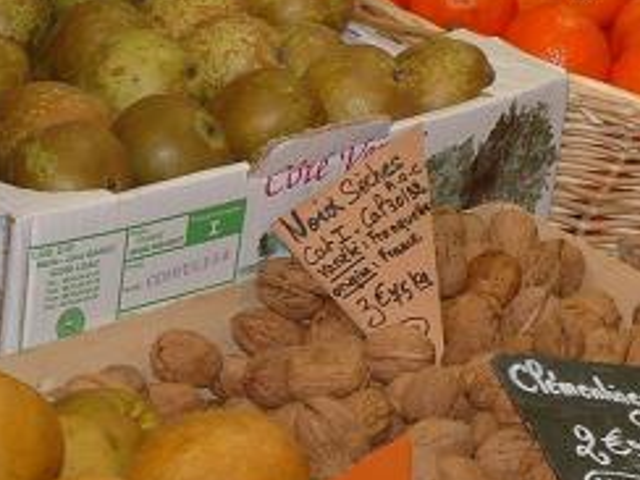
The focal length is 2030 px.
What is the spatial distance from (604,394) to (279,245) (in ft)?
1.66

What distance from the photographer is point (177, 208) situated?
245 centimetres

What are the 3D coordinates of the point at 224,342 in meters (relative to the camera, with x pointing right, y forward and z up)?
(-0.12, 2.54, -0.13)

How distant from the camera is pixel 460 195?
9.04 ft

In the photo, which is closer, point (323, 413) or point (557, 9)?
point (323, 413)

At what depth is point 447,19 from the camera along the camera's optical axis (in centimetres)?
309

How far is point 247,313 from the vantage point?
250cm

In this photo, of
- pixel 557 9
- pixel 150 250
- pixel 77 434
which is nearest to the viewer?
pixel 77 434

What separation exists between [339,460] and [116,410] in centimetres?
26

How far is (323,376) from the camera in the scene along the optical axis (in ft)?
7.67

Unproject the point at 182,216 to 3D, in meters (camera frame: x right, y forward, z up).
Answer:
(-0.16, 2.46, 0.03)

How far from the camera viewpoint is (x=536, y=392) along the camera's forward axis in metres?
2.25

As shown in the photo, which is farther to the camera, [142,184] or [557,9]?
[557,9]

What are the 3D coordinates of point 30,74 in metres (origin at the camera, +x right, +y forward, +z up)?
(-0.39, 2.81, 0.22)

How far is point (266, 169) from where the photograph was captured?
248 centimetres

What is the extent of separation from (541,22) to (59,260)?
99cm

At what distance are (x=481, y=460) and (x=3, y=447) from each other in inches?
24.4

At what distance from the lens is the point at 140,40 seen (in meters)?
2.71

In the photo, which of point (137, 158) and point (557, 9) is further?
point (557, 9)

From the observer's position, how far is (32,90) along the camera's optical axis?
102 inches

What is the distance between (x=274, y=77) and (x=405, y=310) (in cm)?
40

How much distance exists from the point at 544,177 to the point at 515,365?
66 cm

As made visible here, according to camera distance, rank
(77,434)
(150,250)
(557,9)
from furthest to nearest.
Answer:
(557,9) → (150,250) → (77,434)
